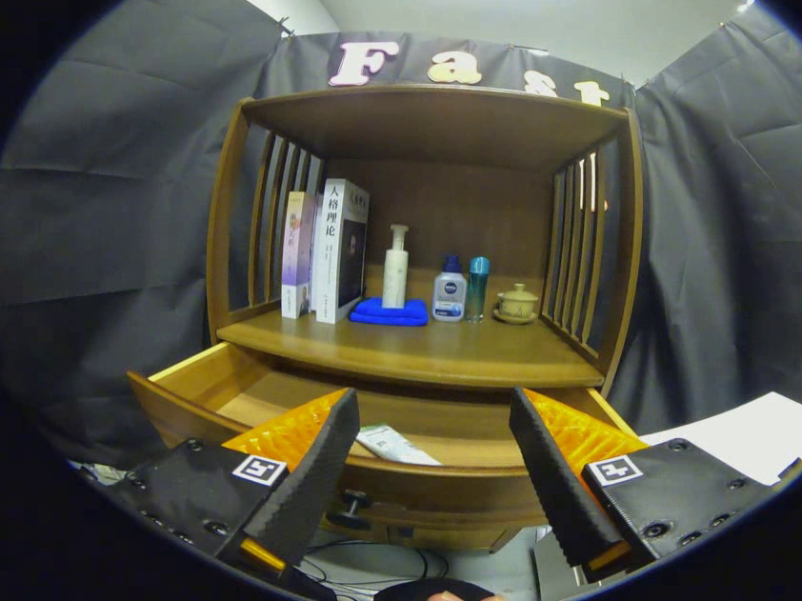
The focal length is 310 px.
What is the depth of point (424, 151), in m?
0.59
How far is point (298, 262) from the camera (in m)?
0.49
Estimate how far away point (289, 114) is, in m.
0.38
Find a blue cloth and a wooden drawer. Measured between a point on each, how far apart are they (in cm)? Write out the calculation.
Blue cloth: pixel (369, 313), depth ≈ 53.2 cm
Wooden drawer: pixel (225, 390), depth ≈ 34.2 cm
Difference in the image plane ≈ 22.0 cm
Depth difference = 53.2 − 34.2 = 19.0 cm
Distance = √(difference in the image plane² + depth difference²) = √(22.0² + 19.0²) = 29.1 cm
